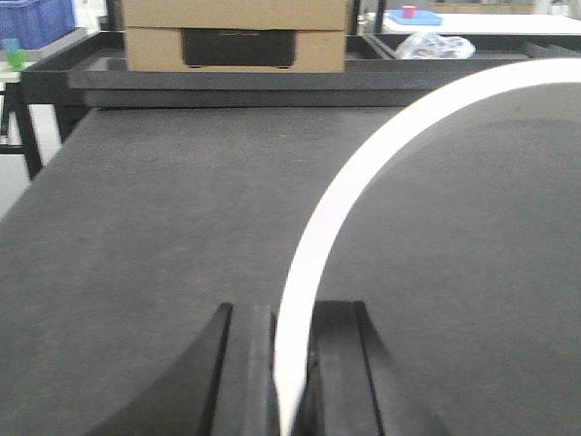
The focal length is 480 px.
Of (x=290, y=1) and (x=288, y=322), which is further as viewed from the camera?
(x=290, y=1)

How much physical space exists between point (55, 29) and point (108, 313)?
4.893 ft

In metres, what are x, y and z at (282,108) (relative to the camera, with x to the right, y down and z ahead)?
(-0.018, -0.241, 1.053)

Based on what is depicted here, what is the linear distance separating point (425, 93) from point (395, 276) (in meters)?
0.642

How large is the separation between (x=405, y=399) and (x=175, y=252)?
1.718ft

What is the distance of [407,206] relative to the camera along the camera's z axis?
68.9 cm

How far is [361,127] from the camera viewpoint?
96.9cm

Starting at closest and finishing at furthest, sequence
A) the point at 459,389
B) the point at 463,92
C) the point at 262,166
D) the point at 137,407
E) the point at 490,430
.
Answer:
1. the point at 137,407
2. the point at 463,92
3. the point at 490,430
4. the point at 459,389
5. the point at 262,166

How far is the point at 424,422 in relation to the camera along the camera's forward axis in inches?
2.99

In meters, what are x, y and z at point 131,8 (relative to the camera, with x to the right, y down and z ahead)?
(-0.318, -0.420, 0.952)

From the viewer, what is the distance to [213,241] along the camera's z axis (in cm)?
60.0

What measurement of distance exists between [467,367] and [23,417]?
369 mm

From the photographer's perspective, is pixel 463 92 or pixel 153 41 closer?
pixel 463 92

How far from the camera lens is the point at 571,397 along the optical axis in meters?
0.405

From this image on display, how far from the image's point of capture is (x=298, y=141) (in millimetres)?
896

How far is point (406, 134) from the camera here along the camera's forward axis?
4.78 inches

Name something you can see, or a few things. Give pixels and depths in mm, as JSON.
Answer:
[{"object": "white PVC pipe", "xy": [372, 151], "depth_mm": 120}, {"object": "blue bin", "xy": [26, 15], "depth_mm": 1459}, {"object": "cardboard box", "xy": [236, 29], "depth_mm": 990}]

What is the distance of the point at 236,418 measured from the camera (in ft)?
0.255
